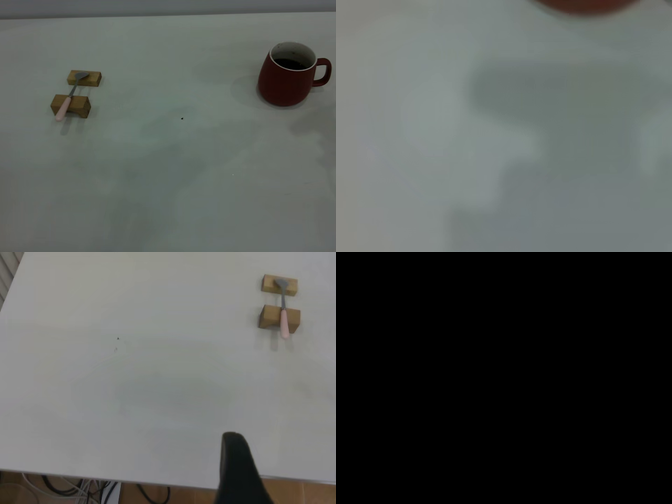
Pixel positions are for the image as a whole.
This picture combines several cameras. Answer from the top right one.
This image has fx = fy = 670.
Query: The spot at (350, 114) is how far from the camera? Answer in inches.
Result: It's roughly 13.6 inches from the lens.
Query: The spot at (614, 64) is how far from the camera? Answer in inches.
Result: It's roughly 14.1 inches from the lens.
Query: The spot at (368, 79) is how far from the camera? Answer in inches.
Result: It's roughly 13.6 inches from the lens.
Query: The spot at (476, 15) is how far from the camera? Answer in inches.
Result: It's roughly 13.8 inches from the lens.
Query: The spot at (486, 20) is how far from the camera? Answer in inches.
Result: It's roughly 13.8 inches from the lens.
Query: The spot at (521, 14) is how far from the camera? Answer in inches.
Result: It's roughly 13.9 inches from the lens.
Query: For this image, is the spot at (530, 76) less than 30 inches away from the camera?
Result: yes
